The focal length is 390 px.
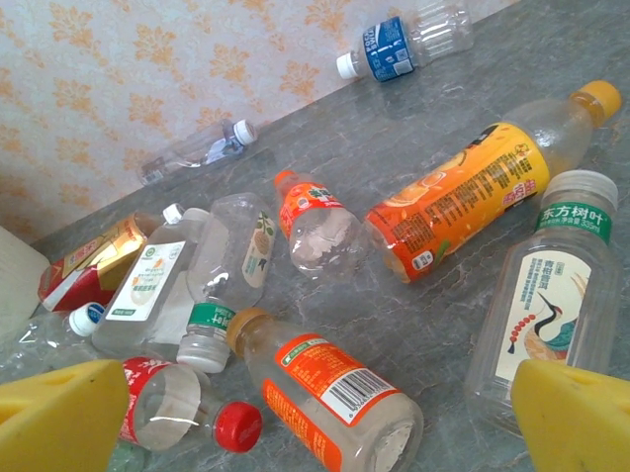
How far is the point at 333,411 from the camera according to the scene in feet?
0.675

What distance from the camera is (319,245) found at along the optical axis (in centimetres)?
29.9

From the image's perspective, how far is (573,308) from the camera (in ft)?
0.617

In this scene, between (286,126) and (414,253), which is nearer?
(414,253)

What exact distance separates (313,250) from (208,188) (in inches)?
11.29

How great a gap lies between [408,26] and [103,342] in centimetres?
47.7

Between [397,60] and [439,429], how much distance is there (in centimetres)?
39.4

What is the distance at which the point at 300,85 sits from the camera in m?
0.536

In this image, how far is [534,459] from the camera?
8.6 cm

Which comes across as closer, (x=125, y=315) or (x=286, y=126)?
(x=125, y=315)

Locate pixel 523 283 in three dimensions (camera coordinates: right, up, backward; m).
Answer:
(0.112, -0.026, -0.206)

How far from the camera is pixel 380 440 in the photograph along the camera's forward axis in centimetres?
19.7

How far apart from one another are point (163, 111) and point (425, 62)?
0.363 meters

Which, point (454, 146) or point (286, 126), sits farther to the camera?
point (286, 126)

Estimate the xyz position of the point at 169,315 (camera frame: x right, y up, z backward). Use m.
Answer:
(-0.129, -0.070, -0.343)

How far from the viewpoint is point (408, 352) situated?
0.894ft

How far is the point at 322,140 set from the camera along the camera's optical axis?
18.88 inches

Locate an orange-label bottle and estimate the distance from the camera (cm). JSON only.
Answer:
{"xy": [334, 394], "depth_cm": 21.1}
